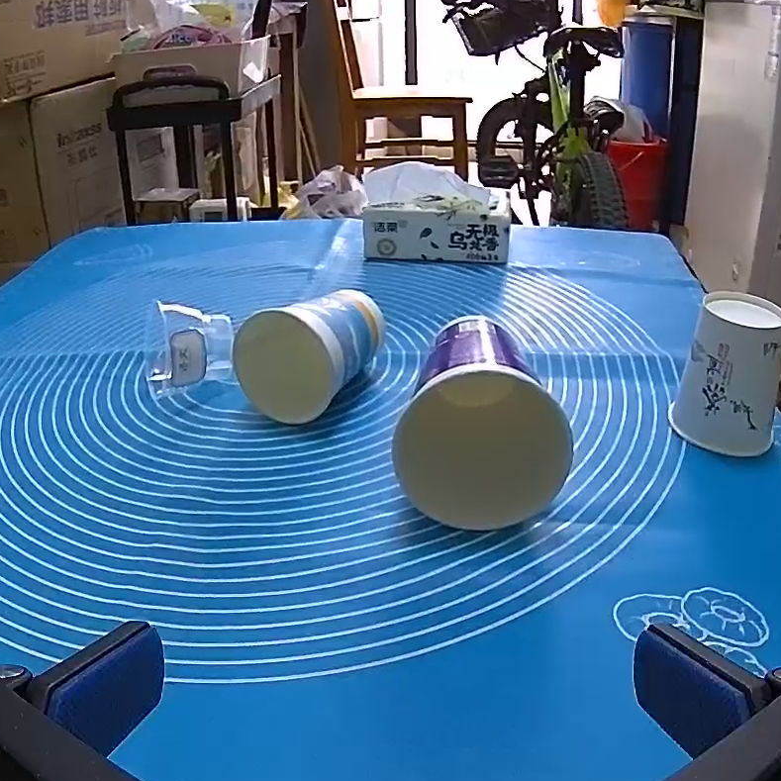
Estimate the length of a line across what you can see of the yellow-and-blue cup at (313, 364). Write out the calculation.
Real span ≈ 6.4 cm
Endpoints: (298, 302), (325, 411)
Span in the image = √((325 - 298)² + (411 - 302)²) = 112 px
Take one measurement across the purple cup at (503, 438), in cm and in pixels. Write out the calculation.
Real span ≈ 7.9 cm
Endpoints: (411, 397), (571, 469)
Span in the image = √((571 - 411)² + (469 - 397)²) = 175 px
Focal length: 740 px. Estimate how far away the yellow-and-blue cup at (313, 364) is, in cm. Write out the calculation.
Distance = focal length × real span / span in the image = 740 × 6.4 / 112 = 42.3 cm
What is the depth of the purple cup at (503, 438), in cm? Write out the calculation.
Distance = focal length × real span / span in the image = 740 × 7.9 / 175 = 33.4 cm
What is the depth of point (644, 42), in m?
1.95
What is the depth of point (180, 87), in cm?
89.9
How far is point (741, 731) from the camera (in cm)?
7.6
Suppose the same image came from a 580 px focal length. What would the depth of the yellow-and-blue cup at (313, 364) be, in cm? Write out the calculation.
Distance = focal length × real span / span in the image = 580 × 6.4 / 112 = 33.1 cm
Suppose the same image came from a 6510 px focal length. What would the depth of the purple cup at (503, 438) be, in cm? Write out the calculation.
Distance = focal length × real span / span in the image = 6510 × 7.9 / 175 = 293.9 cm
